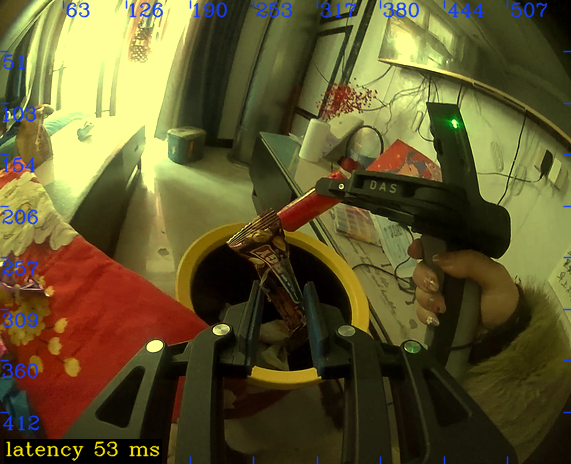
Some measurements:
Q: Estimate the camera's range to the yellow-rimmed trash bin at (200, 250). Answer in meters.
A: roughly 0.295 m
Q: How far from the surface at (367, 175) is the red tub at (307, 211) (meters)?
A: roughly 0.106 m
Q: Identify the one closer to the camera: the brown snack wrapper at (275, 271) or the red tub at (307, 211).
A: the brown snack wrapper
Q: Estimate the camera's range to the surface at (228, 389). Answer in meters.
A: roughly 0.164 m
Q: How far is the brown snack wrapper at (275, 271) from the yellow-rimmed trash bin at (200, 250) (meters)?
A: roughly 0.214 m
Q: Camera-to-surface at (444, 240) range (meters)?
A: roughly 0.129 m
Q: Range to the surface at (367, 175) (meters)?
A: roughly 0.143 m
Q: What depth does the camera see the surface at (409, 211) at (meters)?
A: roughly 0.131 m
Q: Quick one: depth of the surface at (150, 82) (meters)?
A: roughly 1.741 m
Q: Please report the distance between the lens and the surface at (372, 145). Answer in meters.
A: roughly 0.894 m
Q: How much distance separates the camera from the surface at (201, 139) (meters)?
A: roughly 1.583 m
